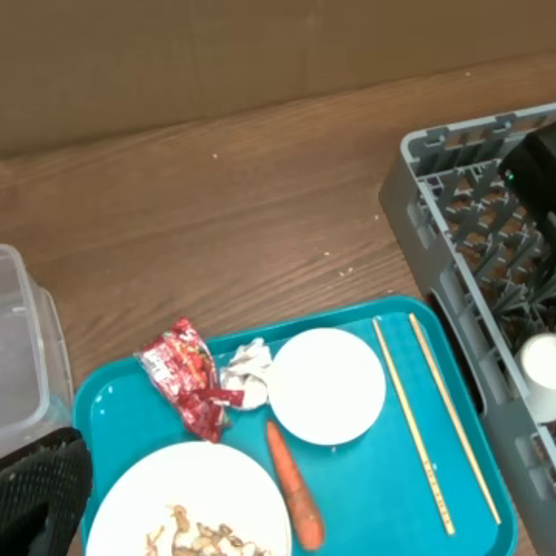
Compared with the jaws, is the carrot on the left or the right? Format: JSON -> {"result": "left"}
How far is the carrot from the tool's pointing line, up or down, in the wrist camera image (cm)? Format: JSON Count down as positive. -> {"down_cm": 34.4}
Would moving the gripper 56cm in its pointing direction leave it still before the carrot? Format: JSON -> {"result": false}
